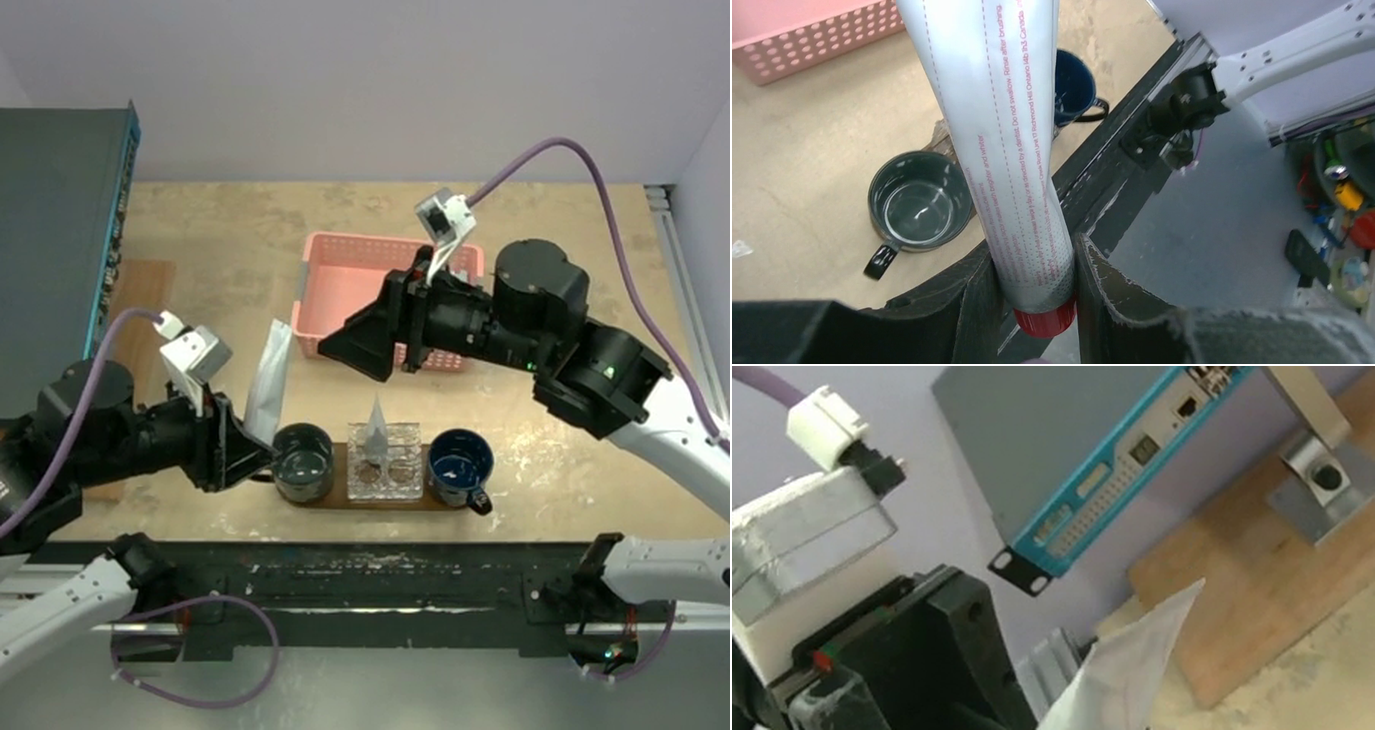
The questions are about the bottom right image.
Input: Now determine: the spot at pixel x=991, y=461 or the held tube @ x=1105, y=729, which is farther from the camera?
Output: The spot at pixel x=991, y=461.
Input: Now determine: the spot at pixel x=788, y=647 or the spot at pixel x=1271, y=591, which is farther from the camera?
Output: The spot at pixel x=1271, y=591.
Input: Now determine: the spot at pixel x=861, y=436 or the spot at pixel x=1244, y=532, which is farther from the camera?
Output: The spot at pixel x=1244, y=532.
